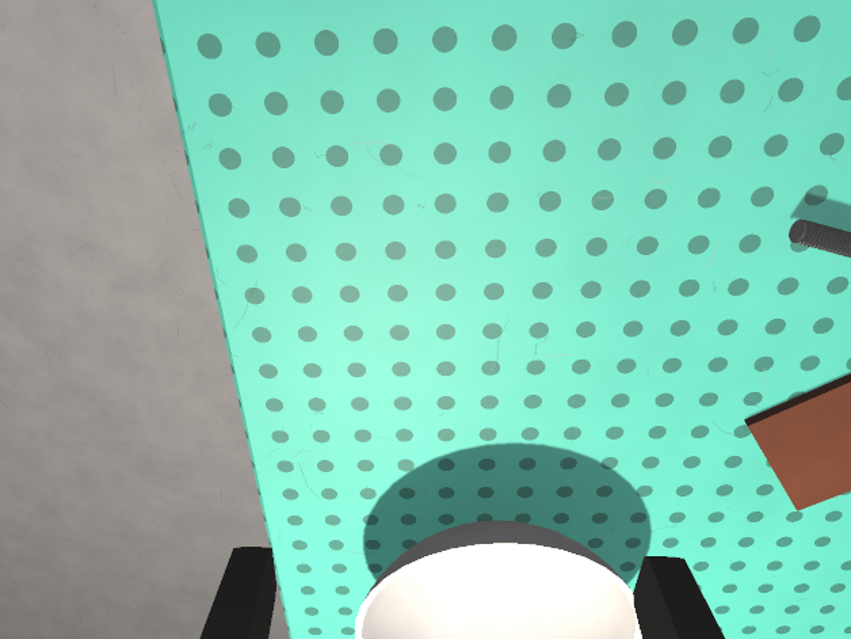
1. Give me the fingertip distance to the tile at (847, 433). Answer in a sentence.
From the end effector fingertips to the tile at (847, 433) it is 22.8 cm.
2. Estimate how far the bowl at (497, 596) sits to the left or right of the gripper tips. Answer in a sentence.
The left-right offset of the bowl with respect to the end effector is 3.3 cm right.
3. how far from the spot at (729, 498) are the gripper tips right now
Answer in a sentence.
From the fingertips, the distance to the spot at (729, 498) comes to 22.9 cm.
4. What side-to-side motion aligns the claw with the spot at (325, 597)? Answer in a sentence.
The lateral offset of the spot at (325, 597) from the gripper fingertips is 5.1 cm left.
